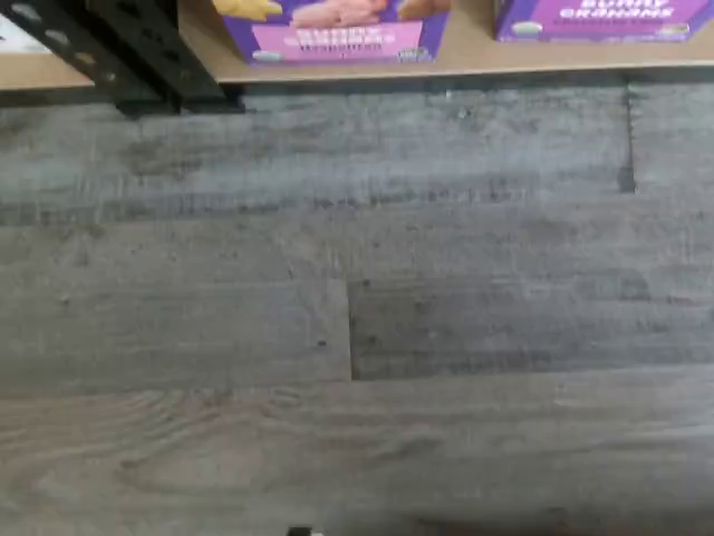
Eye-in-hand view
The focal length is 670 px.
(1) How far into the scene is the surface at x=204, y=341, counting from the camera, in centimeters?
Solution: 56.5 cm
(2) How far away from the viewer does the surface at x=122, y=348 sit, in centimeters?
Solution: 56.7 cm
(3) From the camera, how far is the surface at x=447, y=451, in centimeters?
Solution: 55.5 cm
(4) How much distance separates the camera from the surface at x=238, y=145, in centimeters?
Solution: 57.0 cm
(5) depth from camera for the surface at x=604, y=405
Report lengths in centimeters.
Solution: 55.1 cm
